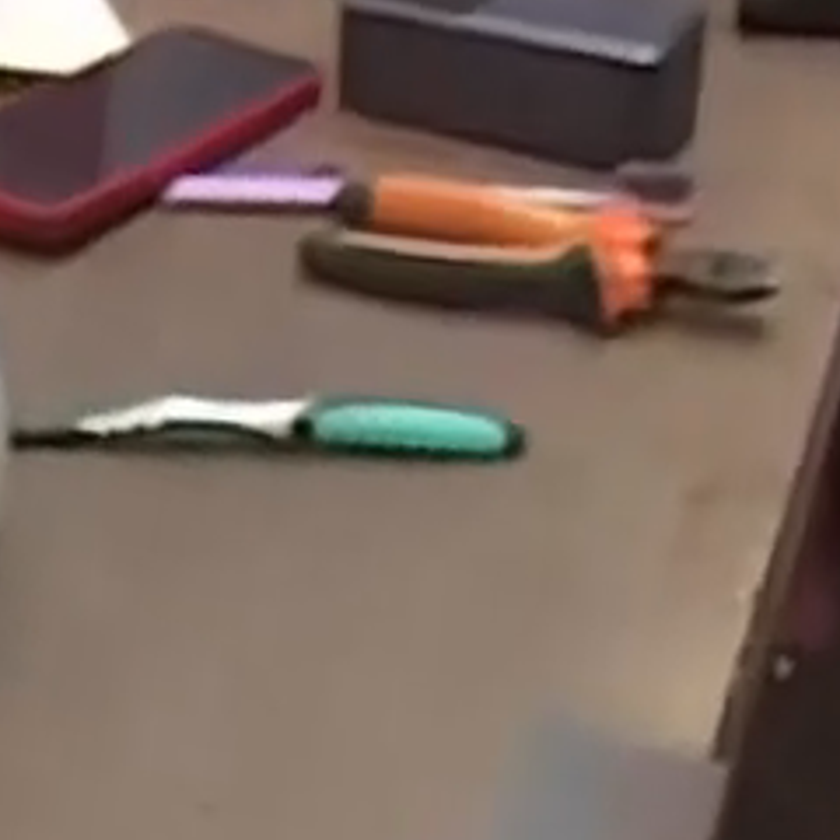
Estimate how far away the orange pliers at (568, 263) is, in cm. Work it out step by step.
Edges: (315, 225), (777, 289)
Actual span across the line of sight: about 15.7 cm
Span in the image = sqrt((777 - 315)^2 + (289 - 225)^2) = 466 px
Focal length: about 2200 px
Distance from the camera = focal length * actual span / span in the image = 2200 * 15.7 / 466 = 74.1 cm
